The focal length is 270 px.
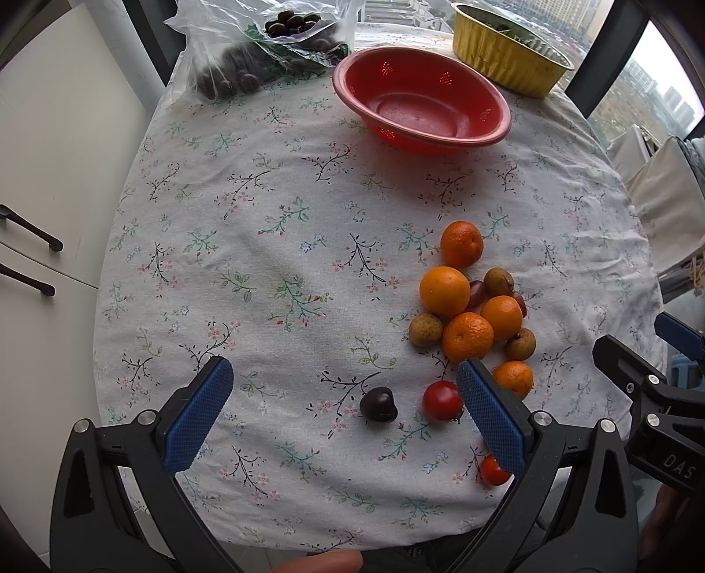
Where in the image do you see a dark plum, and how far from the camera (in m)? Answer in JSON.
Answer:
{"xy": [378, 404], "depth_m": 0.178}

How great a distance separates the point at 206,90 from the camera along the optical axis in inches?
10.59

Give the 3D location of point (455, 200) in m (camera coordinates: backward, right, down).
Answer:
(-0.245, 0.111, -0.081)

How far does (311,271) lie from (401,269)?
7.5 cm

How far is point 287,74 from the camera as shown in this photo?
28.0 cm

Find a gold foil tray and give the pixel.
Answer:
(507,57)

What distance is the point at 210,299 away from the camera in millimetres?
217

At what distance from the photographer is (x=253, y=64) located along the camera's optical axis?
0.253 metres

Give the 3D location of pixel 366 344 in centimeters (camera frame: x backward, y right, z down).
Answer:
(-20.5, 1.7, 4.7)

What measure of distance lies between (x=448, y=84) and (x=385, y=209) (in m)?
0.217

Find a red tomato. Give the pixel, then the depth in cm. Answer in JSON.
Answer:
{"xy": [442, 400], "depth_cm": 17.4}

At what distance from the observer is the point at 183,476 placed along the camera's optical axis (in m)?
0.171

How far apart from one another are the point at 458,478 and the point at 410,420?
78 mm

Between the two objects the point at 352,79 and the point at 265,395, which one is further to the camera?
the point at 352,79

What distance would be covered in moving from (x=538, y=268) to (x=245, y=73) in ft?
1.370

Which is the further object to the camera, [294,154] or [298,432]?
[294,154]

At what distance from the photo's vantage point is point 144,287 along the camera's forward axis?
0.218 meters

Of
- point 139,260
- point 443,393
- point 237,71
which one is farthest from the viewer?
point 237,71

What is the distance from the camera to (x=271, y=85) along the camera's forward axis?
0.287 metres

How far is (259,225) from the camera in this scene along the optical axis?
0.763ft
